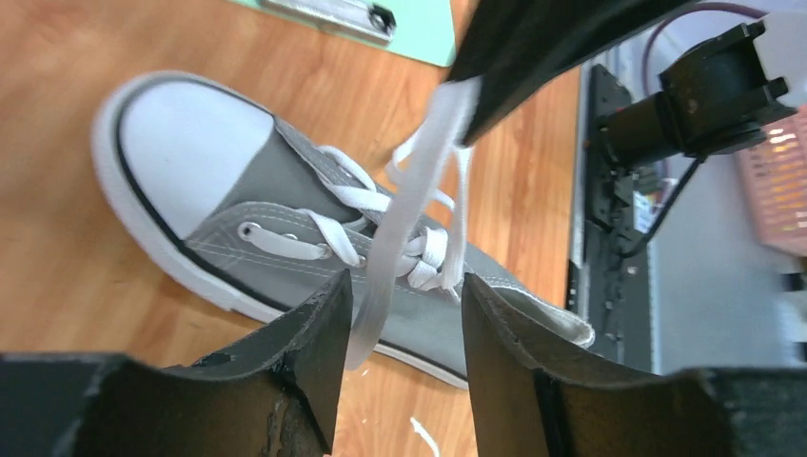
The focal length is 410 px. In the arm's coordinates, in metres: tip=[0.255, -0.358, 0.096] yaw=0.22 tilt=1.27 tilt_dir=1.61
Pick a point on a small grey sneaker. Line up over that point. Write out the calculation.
Small grey sneaker: at (247, 207)
Spot straight below the gripper: (320, 310)
Offset right in the picture ≈ -0.051 m
Offset up in the picture ≈ 0.032 m
Picture right, in the arm's axes = (cos(yaw), sin(yaw)) = (cos(0.22), sin(0.22)) = (0.976, 0.218)
Picture up, in the arm's axes = (-sin(yaw), cos(yaw)) = (-0.218, 0.976)
Move = offset right · picture right + offset up · picture up = -0.051 · (0.976, 0.218) + 0.032 · (-0.218, 0.976) = (-0.057, 0.020) m
New position = tip + move = (0.255, -0.358) + (-0.057, 0.020) = (0.198, -0.338) m
Distance to move = √((-0.057)² + 0.020²) = 0.060 m
Lined up to begin with (within 0.02 m)? 0.060 ≥ 0.02, so no
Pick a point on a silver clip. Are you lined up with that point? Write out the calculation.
Silver clip: at (354, 18)
Spot straight below the gripper: (320, 310)
Offset right in the picture ≈ 0.004 m
Offset up in the picture ≈ 0.196 m
Picture right, in the arm's axes = (cos(yaw), sin(yaw)) = (cos(0.22), sin(0.22)) = (0.976, 0.218)
Picture up, in the arm's axes = (-sin(yaw), cos(yaw)) = (-0.218, 0.976)
Move = offset right · picture right + offset up · picture up = 0.004 · (0.976, 0.218) + 0.196 · (-0.218, 0.976) = (-0.039, 0.192) m
New position = tip + move = (0.255, -0.358) + (-0.039, 0.192) = (0.216, -0.166) m
Distance to move = √((-0.039)² + 0.192²) = 0.196 m
Lined up (within 0.02 m)? 0.196 ≥ 0.02, so no
